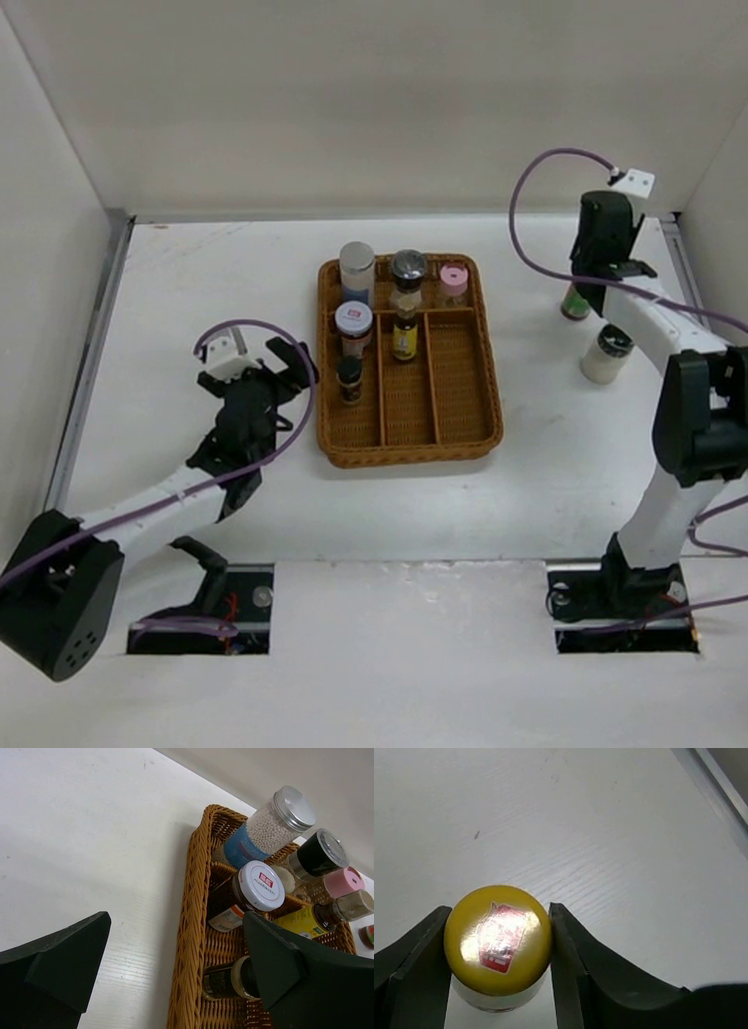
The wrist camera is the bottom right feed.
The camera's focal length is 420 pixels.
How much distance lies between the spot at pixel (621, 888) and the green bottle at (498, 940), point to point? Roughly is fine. That's roughly 22 cm.
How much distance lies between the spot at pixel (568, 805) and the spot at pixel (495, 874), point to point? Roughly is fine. That's roughly 8 cm.
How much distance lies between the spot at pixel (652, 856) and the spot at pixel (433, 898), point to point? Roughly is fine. That's roughly 18 cm.
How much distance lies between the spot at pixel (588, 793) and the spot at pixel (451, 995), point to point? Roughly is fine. That's roughly 19 cm.
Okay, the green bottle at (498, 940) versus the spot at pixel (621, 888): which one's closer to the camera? Pretty sure it's the green bottle at (498, 940).
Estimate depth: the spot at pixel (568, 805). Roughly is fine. Estimated at 34 cm.
